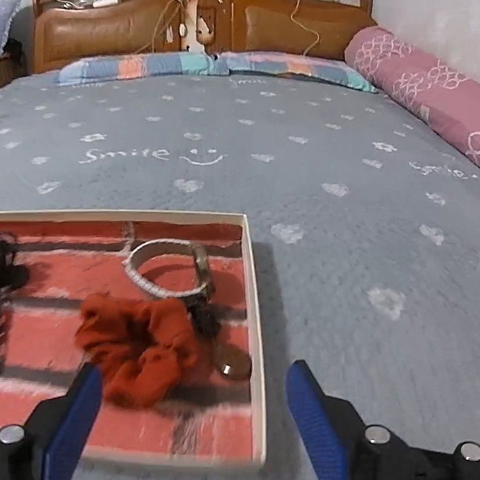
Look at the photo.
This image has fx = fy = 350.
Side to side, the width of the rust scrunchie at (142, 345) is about 7.6 centimetres.
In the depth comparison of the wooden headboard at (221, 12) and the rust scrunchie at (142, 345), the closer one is the rust scrunchie.
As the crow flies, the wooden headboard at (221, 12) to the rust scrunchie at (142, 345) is 170.9 centimetres.
